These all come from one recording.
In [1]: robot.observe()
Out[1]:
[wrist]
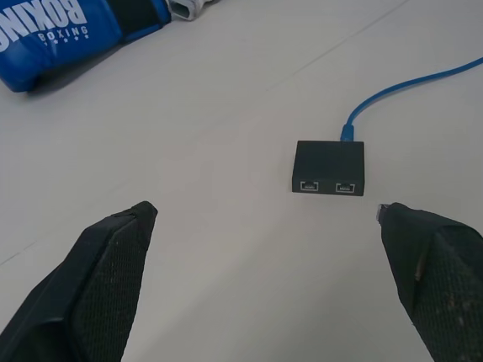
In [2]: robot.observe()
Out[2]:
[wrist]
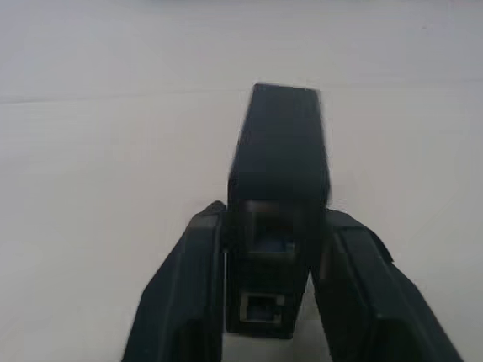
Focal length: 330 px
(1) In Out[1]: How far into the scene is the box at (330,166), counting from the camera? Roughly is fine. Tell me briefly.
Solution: The camera is 0.25 m from the box at (330,166).
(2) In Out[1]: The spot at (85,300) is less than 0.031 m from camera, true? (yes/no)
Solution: no
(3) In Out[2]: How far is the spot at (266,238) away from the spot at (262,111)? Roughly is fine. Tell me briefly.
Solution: Estimated: 0.04 m.
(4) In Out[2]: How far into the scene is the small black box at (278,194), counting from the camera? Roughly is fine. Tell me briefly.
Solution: Roughly 0.08 m.
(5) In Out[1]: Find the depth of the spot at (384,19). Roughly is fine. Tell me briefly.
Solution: That's 0.42 m.
